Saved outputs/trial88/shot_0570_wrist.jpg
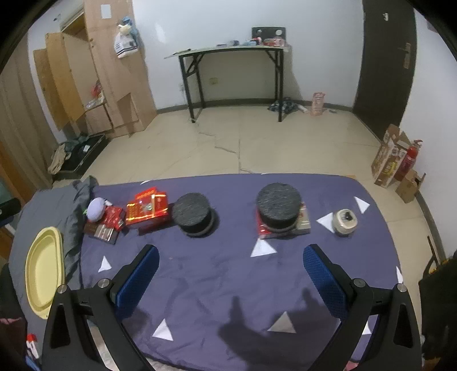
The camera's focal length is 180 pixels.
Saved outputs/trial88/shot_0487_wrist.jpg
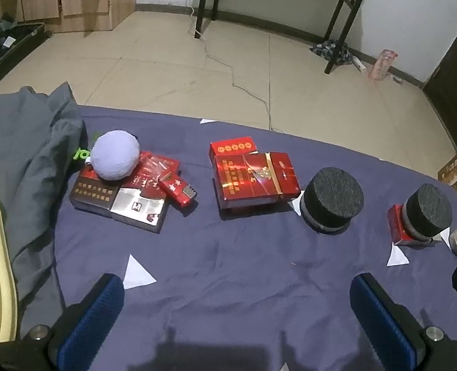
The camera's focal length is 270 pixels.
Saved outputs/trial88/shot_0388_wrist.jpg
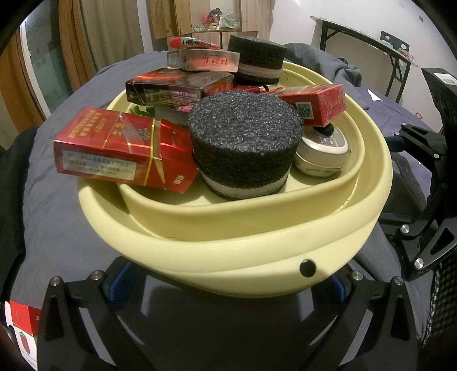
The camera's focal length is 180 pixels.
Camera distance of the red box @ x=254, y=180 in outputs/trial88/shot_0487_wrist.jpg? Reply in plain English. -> That's 0.278 meters.
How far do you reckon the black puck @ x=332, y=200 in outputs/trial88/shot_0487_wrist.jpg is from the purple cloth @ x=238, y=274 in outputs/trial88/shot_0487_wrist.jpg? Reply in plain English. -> Roughly 0.129 meters in a straight line.
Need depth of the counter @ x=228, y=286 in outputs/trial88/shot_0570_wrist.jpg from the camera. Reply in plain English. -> Maybe 0.264 meters.
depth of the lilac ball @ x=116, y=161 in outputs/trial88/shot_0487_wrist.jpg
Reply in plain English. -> Roughly 0.261 meters.
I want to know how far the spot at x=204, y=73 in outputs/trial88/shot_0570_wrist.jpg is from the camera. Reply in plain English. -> 1.543 meters from the camera.
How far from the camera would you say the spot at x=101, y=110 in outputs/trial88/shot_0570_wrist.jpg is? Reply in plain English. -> Maybe 1.369 meters.
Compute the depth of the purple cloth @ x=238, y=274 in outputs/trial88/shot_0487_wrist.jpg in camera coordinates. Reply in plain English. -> It's 0.271 meters away.
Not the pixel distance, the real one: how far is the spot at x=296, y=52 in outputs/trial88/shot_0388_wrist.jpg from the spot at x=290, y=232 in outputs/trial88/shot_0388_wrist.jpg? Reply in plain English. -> ~0.380 meters
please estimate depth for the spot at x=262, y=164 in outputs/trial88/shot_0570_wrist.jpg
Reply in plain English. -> Around 1.106 meters.
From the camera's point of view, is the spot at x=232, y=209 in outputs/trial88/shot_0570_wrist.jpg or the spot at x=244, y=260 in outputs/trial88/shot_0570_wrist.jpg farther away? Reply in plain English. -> That's the spot at x=232, y=209 in outputs/trial88/shot_0570_wrist.jpg.
